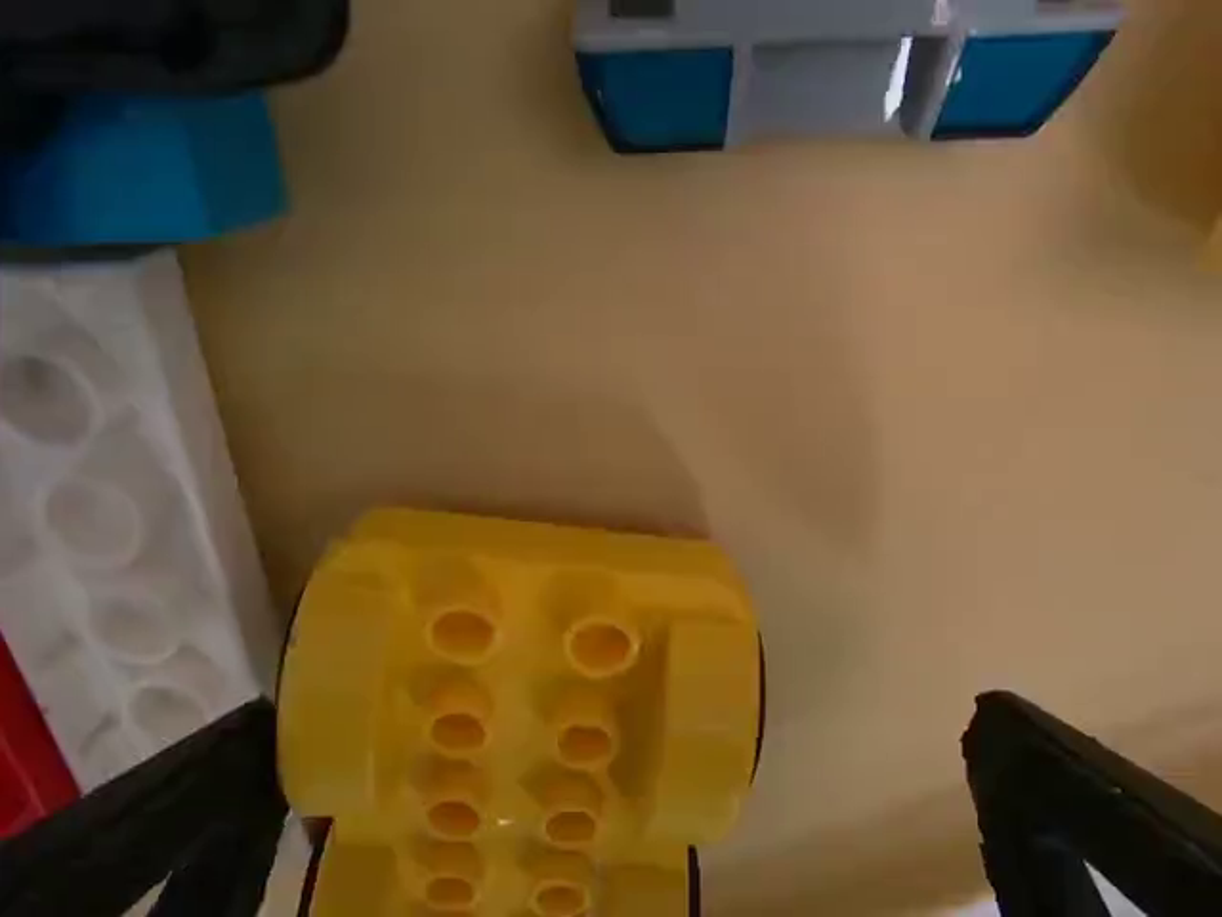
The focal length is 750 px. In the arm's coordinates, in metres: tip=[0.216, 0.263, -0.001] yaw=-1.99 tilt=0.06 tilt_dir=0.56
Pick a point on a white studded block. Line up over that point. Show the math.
White studded block: pixel (130, 507)
Going straight down, the gripper lands at: (631, 728)
Error right in the image ~ -0.064 m
Error up in the image ~ 0.027 m
Image right, in the arm's axes = (cos(yaw), sin(yaw)) = (cos(-1.99), sin(-1.99)) = (-0.407, -0.913)
Image up, in the arm's axes = (-sin(yaw), cos(yaw)) = (0.913, -0.407)
Move = error right * image right + error up * image up = -0.064 * (-0.407, -0.913) + 0.027 * (0.913, -0.407) = (0.051, 0.047) m
Goal = tip + move = (0.216, 0.263) + (0.051, 0.047) = (0.267, 0.310) m
Length of the move = sqrt(0.051**2 + 0.047**2) = 0.069 m
Already lined up (within 0.02 m)? 0.069 >= 0.02, so no
